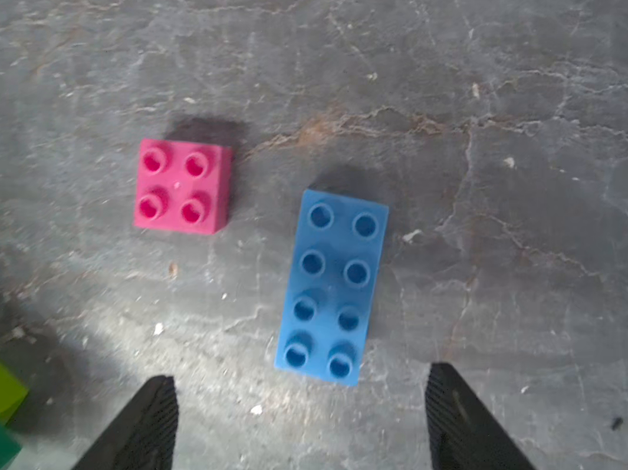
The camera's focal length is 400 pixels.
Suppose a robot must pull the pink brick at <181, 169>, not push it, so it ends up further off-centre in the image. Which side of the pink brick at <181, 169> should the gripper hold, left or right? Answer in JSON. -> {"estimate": "left"}
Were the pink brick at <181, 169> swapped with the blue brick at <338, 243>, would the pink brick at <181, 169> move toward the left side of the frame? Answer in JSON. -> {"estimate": "no"}
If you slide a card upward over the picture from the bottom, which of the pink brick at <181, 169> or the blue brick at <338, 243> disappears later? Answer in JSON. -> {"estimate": "the pink brick"}
